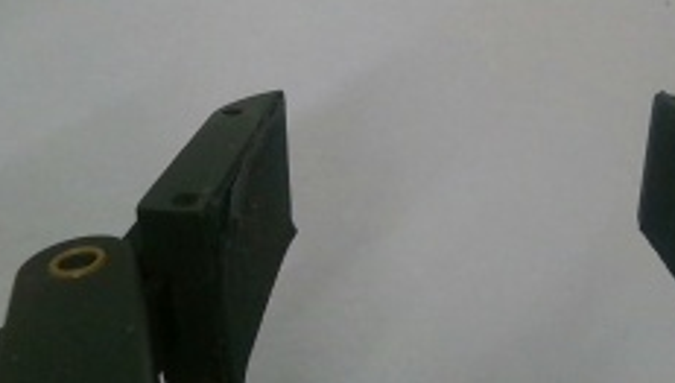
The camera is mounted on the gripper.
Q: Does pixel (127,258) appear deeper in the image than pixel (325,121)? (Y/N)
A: N
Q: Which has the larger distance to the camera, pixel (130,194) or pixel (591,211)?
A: pixel (591,211)
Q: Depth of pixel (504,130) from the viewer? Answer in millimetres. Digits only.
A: 187
